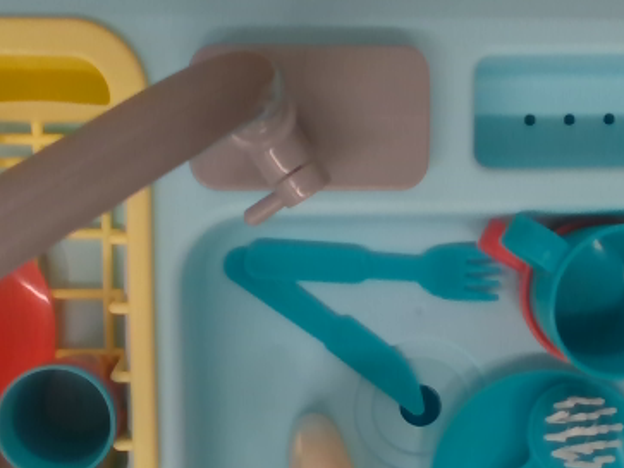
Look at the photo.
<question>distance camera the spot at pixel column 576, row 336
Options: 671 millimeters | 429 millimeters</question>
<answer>429 millimeters</answer>
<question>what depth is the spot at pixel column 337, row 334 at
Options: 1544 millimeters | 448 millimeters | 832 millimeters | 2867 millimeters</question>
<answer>448 millimeters</answer>
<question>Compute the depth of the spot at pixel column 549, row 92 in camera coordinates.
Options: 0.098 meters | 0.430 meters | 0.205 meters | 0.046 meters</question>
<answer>0.430 meters</answer>
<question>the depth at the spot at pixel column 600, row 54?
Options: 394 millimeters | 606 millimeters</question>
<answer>394 millimeters</answer>
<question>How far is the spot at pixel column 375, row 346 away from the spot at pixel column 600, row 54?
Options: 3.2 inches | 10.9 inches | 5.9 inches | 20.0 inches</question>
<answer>5.9 inches</answer>
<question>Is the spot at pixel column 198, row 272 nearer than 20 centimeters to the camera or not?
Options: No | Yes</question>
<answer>No</answer>
